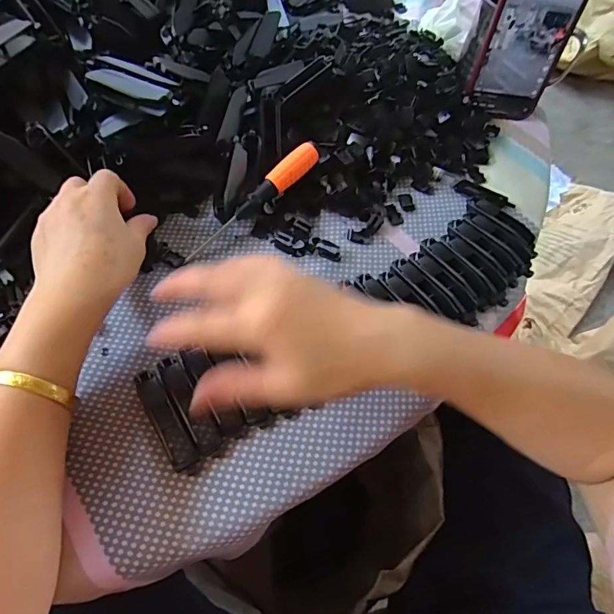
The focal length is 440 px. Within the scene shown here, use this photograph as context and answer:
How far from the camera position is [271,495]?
0.285 metres

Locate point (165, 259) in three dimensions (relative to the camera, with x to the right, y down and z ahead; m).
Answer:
(-0.119, -0.040, 0.366)

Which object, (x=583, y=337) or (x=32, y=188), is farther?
(x=583, y=337)

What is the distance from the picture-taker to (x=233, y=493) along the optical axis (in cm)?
28.3

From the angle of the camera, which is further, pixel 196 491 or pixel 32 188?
pixel 32 188

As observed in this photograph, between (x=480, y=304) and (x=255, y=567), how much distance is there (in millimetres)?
603

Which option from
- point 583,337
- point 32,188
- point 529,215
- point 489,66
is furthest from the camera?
point 583,337

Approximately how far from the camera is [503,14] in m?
0.437

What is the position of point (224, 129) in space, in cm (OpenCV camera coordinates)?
(-7.4, -15.9, 39.3)

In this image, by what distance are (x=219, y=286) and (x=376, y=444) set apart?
0.510ft

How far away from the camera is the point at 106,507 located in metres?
0.270

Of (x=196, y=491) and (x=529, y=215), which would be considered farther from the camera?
(x=529, y=215)

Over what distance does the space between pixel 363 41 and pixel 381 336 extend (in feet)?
1.227

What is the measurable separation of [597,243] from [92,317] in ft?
5.050

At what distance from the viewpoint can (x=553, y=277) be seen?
143.3 centimetres

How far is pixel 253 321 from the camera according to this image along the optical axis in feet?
0.798

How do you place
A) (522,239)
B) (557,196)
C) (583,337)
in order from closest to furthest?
(522,239) < (583,337) < (557,196)

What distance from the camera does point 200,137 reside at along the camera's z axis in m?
0.388

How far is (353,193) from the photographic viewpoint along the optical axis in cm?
40.8

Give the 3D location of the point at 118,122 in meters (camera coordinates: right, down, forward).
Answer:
(-0.150, -0.146, 0.344)

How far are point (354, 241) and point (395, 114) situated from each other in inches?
5.54

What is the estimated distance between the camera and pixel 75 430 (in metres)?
0.287

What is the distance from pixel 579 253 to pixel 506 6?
46.26 inches
